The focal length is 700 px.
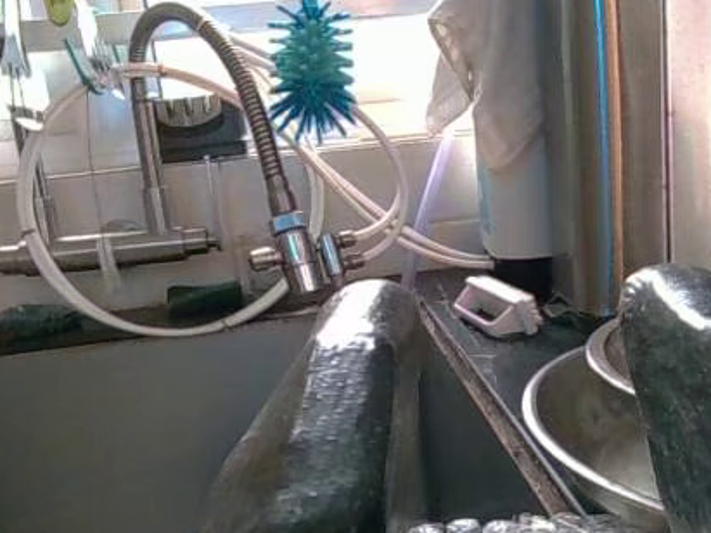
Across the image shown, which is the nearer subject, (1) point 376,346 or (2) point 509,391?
(1) point 376,346

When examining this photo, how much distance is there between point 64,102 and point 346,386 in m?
0.57

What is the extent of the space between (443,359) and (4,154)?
0.48 meters

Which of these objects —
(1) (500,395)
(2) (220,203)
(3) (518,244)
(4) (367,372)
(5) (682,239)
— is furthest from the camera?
(2) (220,203)

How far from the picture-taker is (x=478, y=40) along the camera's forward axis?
50.5 cm

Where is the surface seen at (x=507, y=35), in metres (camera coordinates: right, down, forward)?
(0.107, -0.163, 0.484)

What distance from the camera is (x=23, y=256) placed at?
58.3cm

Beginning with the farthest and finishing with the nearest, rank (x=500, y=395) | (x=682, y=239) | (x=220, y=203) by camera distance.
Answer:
(x=220, y=203) > (x=682, y=239) > (x=500, y=395)

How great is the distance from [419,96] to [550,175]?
0.24 m

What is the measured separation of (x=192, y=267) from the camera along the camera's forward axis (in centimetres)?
62.1

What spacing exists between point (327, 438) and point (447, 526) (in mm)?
147

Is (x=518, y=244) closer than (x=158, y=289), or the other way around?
(x=518, y=244)

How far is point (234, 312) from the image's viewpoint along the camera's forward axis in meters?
0.60

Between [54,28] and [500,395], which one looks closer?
[500,395]

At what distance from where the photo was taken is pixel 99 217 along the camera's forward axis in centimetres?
63.0

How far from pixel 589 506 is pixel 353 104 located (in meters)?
0.31

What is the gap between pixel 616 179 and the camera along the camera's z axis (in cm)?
40.3

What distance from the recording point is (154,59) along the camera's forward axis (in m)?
0.58

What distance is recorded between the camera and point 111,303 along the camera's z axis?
610 millimetres

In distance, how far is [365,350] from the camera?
0.240ft

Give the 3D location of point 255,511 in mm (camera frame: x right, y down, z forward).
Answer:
(-8, 20, 56)

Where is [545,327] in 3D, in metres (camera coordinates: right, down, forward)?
(0.124, 0.040, 0.439)

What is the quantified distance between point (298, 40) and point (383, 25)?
23.6 cm
